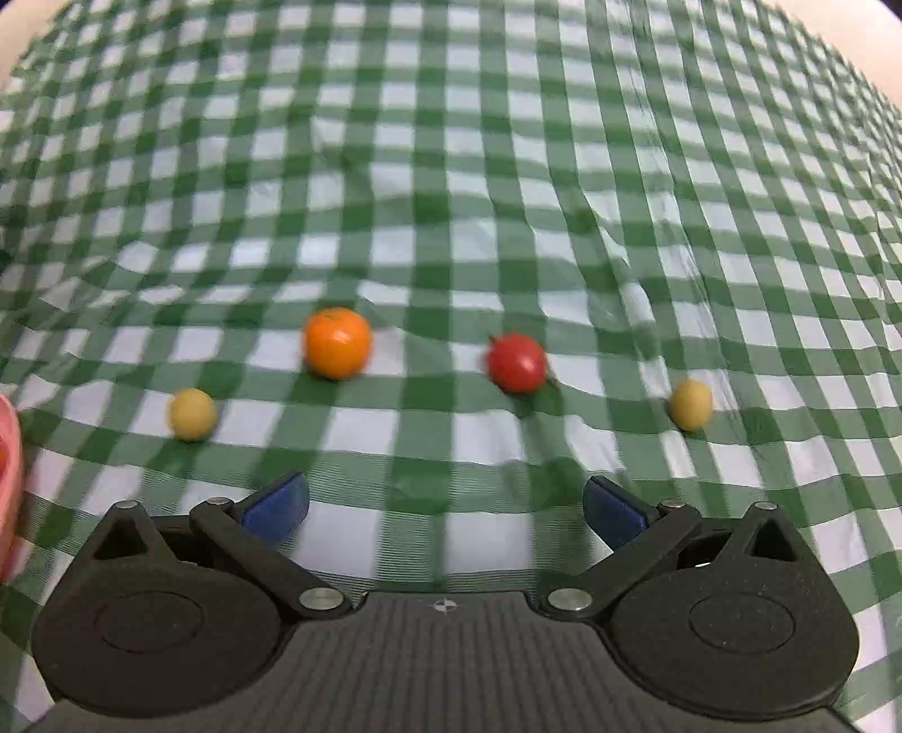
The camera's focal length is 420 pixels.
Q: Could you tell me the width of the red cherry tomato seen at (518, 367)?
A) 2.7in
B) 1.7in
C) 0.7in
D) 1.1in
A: D
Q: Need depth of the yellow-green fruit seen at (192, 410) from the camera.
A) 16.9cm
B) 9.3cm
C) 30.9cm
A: A
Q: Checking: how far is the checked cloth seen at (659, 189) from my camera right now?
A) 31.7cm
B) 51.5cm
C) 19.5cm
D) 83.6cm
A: A
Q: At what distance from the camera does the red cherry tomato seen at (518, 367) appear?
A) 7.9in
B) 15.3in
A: A
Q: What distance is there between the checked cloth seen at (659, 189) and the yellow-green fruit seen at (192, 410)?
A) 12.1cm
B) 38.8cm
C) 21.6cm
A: B
